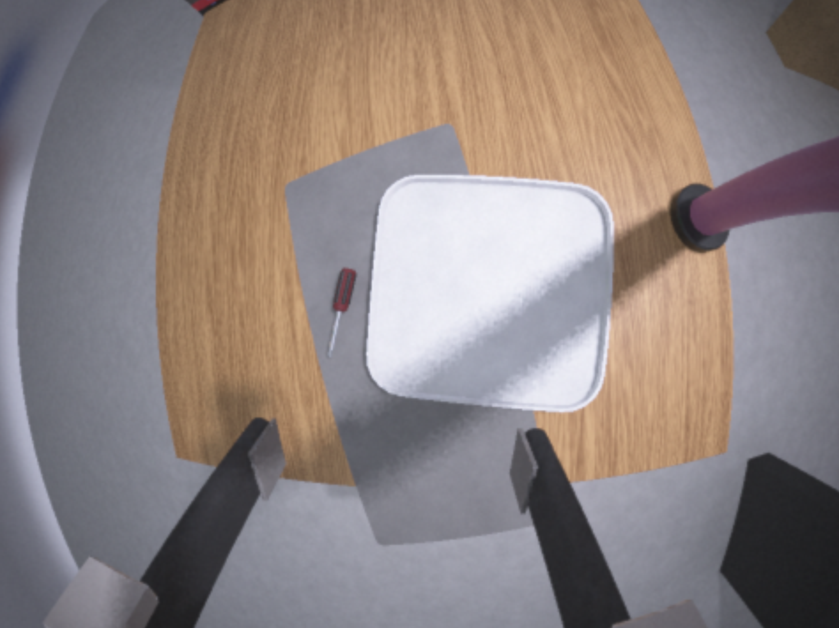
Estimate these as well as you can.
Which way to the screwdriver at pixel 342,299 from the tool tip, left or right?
left
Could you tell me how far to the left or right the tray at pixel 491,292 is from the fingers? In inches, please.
3.3 in to the right
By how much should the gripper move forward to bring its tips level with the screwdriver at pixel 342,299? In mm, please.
310 mm
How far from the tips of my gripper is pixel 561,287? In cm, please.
33.0 cm
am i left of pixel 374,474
no
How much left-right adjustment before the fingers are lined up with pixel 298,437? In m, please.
0.173 m to the left
